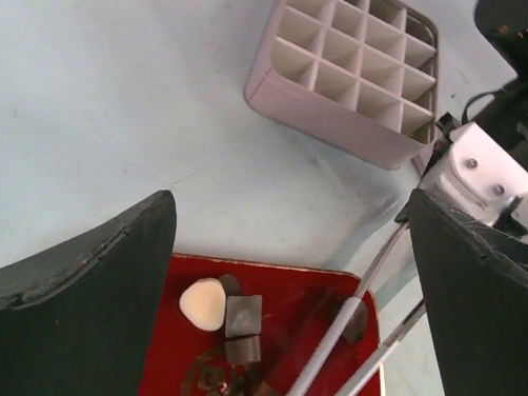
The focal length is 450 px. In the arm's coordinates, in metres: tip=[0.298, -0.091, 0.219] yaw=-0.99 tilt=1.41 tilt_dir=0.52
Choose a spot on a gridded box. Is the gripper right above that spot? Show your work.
Gridded box: at (344, 91)
Going straight down, the gripper lands at: (178, 302)
Offset right in the image ≈ 0.132 m
Offset up in the image ≈ 0.204 m
Image right, in the arm's axes = (cos(yaw), sin(yaw)) = (cos(-0.99), sin(-0.99)) = (0.549, -0.836)
Image up, in the arm's axes = (-sin(yaw), cos(yaw)) = (0.836, 0.549)
Move = offset right × image right + offset up × image up = 0.132 × (0.549, -0.836) + 0.204 × (0.836, 0.549) = (0.243, 0.002) m
Goal = tip + move = (0.298, -0.091) + (0.243, 0.002) = (0.541, -0.089) m
Distance to move = √(0.243² + 0.002²) = 0.243 m
Lined up (within 0.02 m)? 0.243 ≥ 0.02, so no
